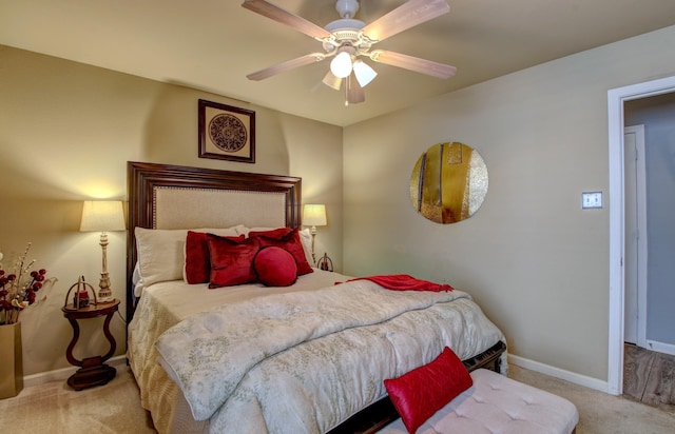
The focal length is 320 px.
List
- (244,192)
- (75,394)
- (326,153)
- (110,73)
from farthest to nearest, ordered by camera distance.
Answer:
(326,153) > (244,192) > (110,73) > (75,394)

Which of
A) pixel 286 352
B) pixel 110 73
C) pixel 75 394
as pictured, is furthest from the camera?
pixel 110 73

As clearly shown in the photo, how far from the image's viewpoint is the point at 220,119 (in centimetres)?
334

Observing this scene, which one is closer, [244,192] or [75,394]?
[75,394]

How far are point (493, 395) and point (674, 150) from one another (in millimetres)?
3261

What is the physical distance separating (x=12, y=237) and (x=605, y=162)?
4.39 m

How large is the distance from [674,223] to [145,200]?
4.95 metres

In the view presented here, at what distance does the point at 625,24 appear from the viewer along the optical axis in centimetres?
207

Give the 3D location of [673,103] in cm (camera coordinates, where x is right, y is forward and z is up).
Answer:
(303, 289, 102)

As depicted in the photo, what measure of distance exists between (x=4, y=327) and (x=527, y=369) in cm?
393

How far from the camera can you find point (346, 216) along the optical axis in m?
4.37

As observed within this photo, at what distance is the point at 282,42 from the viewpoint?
225cm

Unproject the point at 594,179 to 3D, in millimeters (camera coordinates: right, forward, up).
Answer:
(1916, 2395, 279)

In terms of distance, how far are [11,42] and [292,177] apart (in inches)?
99.1

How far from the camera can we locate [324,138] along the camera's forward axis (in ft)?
13.9

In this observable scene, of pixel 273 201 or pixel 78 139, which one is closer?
pixel 78 139

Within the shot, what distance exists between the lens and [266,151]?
370cm

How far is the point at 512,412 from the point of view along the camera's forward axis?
4.70ft

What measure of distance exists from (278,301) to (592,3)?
2.45 m

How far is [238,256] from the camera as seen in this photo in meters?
2.55

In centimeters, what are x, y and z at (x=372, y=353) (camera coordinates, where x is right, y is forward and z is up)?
(16, 145, -62)

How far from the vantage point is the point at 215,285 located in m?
2.41

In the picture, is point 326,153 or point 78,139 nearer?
point 78,139
